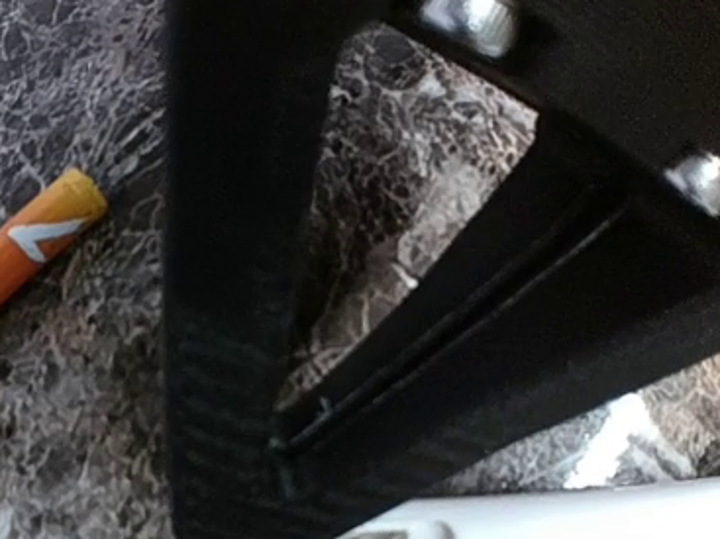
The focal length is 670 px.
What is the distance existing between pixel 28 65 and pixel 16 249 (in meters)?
0.046

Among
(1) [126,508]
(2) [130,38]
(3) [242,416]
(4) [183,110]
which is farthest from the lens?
(2) [130,38]

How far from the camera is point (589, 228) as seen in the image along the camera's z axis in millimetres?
66

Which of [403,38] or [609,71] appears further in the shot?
[403,38]

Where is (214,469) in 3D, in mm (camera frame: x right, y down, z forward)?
(-14, 20, 64)

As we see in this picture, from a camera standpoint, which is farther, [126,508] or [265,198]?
[126,508]

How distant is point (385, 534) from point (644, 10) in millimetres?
78

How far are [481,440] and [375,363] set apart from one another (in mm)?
16

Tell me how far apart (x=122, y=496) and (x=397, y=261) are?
0.207 feet

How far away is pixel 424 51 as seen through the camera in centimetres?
13.8

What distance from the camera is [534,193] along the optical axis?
0.245ft

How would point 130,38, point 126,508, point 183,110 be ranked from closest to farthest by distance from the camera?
point 183,110
point 126,508
point 130,38

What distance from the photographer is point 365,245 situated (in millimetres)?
122

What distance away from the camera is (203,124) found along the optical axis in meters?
0.039

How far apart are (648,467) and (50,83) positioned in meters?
0.140

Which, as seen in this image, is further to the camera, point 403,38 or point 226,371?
point 403,38

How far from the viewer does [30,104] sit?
0.397 feet

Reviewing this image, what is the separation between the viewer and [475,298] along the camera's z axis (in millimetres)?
71

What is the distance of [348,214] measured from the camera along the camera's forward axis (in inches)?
4.88

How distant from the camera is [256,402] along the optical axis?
5.8 cm

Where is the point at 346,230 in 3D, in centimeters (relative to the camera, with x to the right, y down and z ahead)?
(-0.2, -0.7, 12.3)

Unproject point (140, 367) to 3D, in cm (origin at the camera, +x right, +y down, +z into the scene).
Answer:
(-3.7, 1.6, 10.9)

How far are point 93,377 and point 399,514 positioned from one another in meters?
0.056
